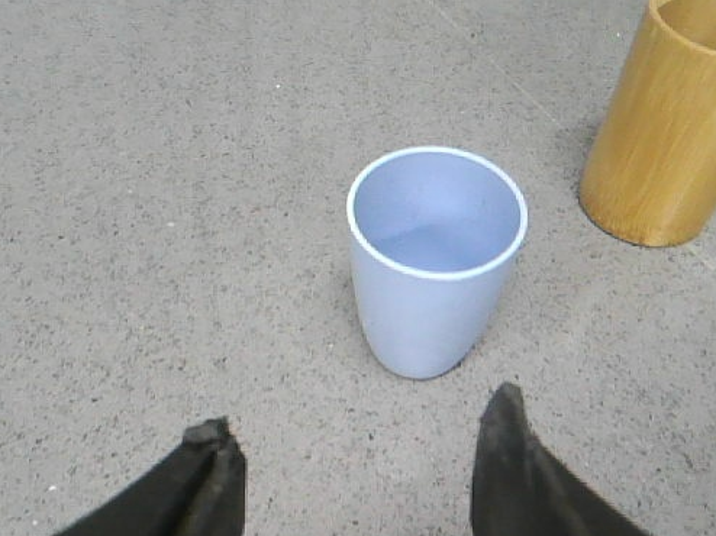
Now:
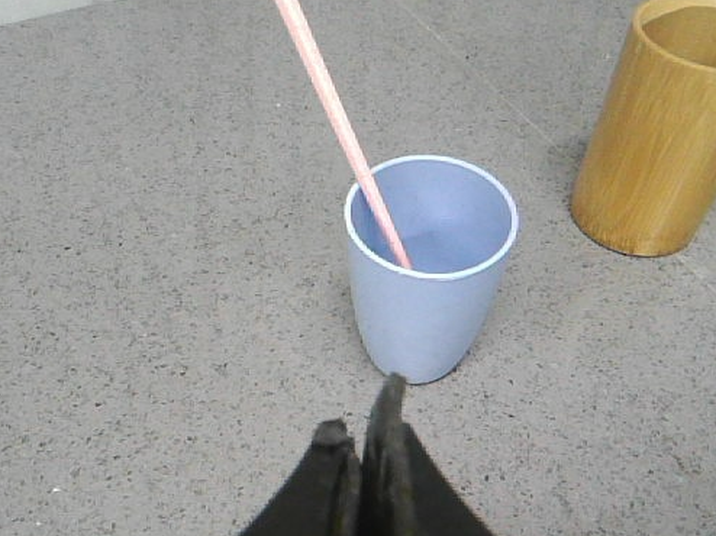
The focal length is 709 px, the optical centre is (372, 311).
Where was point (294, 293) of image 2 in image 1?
[295, 284]
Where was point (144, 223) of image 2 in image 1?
[139, 211]
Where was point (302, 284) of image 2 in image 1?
[302, 275]
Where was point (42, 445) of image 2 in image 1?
[38, 442]
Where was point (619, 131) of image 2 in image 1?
[631, 117]
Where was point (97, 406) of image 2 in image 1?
[94, 401]
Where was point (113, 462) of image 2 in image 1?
[111, 460]
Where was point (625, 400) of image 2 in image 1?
[633, 396]
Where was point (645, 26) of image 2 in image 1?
[661, 9]
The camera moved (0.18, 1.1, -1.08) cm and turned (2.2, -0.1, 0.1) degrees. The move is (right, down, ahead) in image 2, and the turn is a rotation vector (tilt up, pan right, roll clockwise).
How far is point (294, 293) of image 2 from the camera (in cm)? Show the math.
In image 1: (295, 284)
Lens distortion: small
With the camera's turn undone = (295, 284) rotated by (-2.2, 0.1, -0.1) degrees = (296, 311)
Shift in y = 311 - 293 = 18 px
Pixels from centre = 311 - 311 = 0 px
Depth = (focal length * move down - pixels from centre * move ahead) / shift = (709 * 1.1 - 0 * (-1.08)) / 18 = (779.9 - 0) / 18 = 779.9 / 18 = 43.3 cm
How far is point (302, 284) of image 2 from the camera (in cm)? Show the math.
In image 1: (302, 275)
Lens distortion: small
With the camera's turn undone = (302, 275) rotated by (-2.2, 0.1, -0.1) degrees = (303, 302)
Shift in y = 302 - 284 = 18 px
Pixels from centre = 302 - 311 = -9 px
Depth = (focal length * move down - pixels from centre * move ahead) / shift = (709 * 1.1 - (-9) * (-1.08)) / 18 = (779.9 - 9.72) / 18 = 770.18 / 18 = 42.8 cm
